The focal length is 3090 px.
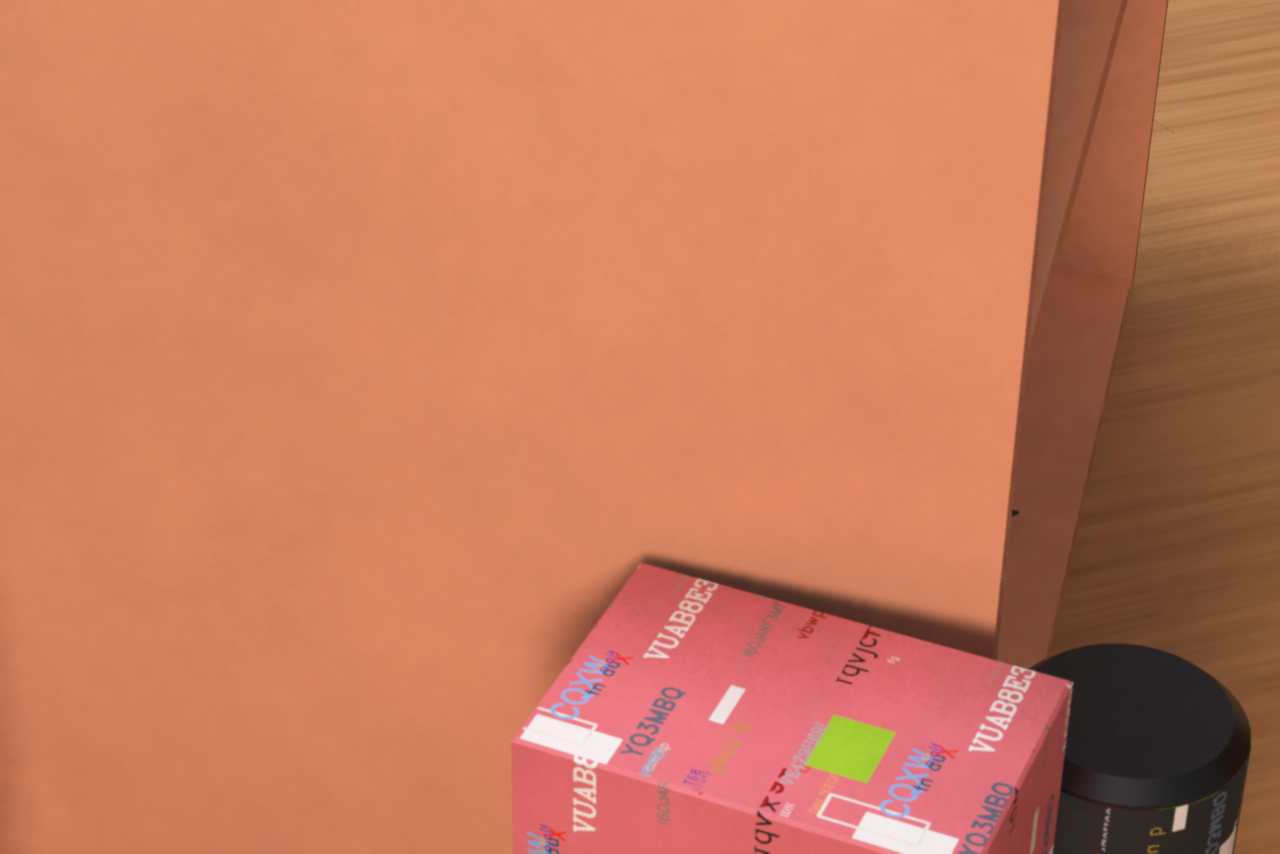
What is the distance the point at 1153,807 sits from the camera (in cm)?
64.2

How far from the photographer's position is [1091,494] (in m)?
0.953

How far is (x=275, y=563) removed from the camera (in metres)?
0.690

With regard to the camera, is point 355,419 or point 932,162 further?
point 355,419

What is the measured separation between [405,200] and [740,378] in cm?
7.7

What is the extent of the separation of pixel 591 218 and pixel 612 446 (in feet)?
0.181

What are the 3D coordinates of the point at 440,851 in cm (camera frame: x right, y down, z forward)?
(-4.7, 10.0, 72.8)

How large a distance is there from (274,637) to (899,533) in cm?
15.2

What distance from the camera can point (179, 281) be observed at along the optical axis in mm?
653

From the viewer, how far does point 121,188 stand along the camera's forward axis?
643 millimetres

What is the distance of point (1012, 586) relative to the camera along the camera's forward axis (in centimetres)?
89.7

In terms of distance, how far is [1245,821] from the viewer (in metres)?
0.831

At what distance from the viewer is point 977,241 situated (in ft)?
1.967

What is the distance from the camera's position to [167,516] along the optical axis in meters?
0.690

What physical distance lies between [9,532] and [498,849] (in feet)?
0.442

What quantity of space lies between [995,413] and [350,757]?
0.187 metres

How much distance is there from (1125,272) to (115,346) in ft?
1.512

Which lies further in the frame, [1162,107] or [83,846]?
[1162,107]

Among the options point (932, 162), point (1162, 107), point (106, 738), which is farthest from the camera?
point (1162, 107)

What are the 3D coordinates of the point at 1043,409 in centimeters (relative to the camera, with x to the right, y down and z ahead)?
(12.7, -0.5, 97.2)

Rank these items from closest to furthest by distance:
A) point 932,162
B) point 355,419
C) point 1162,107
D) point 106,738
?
1. point 932,162
2. point 355,419
3. point 106,738
4. point 1162,107

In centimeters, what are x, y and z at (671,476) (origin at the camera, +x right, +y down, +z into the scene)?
(0.7, 1.0, 65.0)

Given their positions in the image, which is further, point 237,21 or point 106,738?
point 106,738
